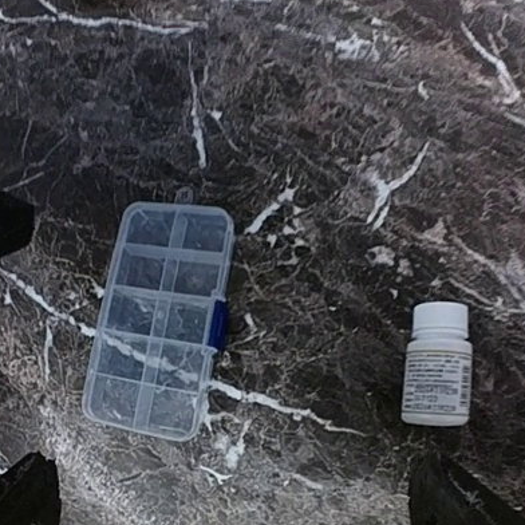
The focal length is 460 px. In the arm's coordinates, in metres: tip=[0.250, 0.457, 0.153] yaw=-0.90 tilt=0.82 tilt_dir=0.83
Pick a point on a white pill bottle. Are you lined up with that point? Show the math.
White pill bottle: pixel (437, 383)
Where the gripper would land if lowered vertically: (280, 446)
Error right in the picture ≈ 0.075 m
Error up in the picture ≈ 0.026 m
Picture right, in the arm's axes = (cos(yaw), sin(yaw)) = (cos(-0.90), sin(-0.90)) = (0.622, -0.783)
Picture up, in the arm's axes = (-sin(yaw), cos(yaw)) = (0.783, 0.622)
Move = error right * picture right + error up * picture up = 0.075 * (0.622, -0.783) + 0.026 * (0.783, 0.622) = (0.067, -0.043) m
New position = tip + move = (0.250, 0.457) + (0.067, -0.043) = (0.317, 0.414) m
Length of the move = sqrt(0.067^2 + (-0.043)^2) = 0.080 m
Lined up (within 0.02 m)? 0.080 >= 0.02, so no
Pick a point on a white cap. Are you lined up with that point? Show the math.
White cap: pixel (434, 318)
Where the gripper would land if lowered vertically: (280, 446)
Error right in the picture ≈ 0.078 m
Error up in the picture ≈ 0.058 m
Picture right, in the arm's axes = (cos(yaw), sin(yaw)) = (cos(-0.90), sin(-0.90)) = (0.622, -0.783)
Picture up, in the arm's axes = (-sin(yaw), cos(yaw)) = (0.783, 0.622)
Move = error right * picture right + error up * picture up = 0.078 * (0.622, -0.783) + 0.058 * (0.783, 0.622) = (0.094, -0.025) m
New position = tip + move = (0.250, 0.457) + (0.094, -0.025) = (0.344, 0.432) m
Length of the move = sqrt(0.094^2 + (-0.025)^2) = 0.097 m
Lined up (within 0.02 m)? 0.097 >= 0.02, so no
